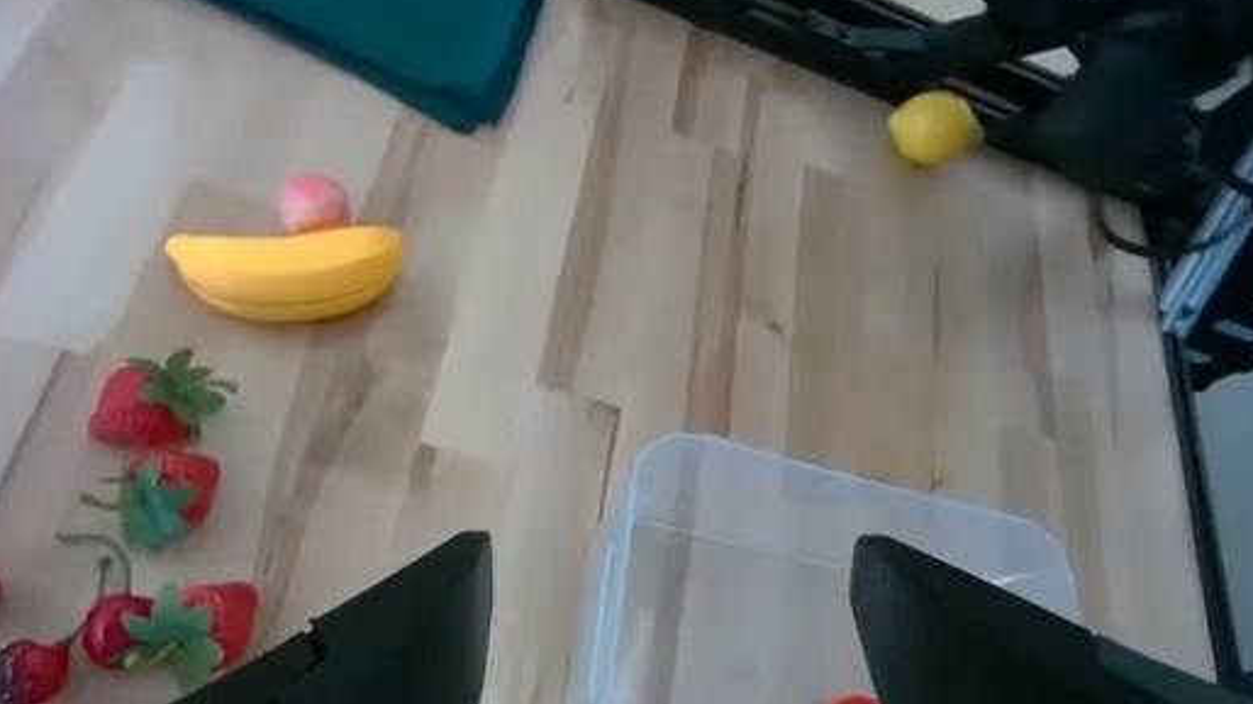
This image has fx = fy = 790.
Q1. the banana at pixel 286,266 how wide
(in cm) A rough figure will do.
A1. 4 cm

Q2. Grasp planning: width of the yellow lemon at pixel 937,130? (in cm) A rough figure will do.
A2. 5 cm

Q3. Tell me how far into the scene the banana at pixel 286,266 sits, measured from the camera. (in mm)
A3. 324 mm

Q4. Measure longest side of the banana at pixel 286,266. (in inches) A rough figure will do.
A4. 3 in

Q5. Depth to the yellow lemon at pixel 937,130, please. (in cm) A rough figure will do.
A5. 50 cm

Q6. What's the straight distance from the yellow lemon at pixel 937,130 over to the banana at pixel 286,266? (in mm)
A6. 402 mm

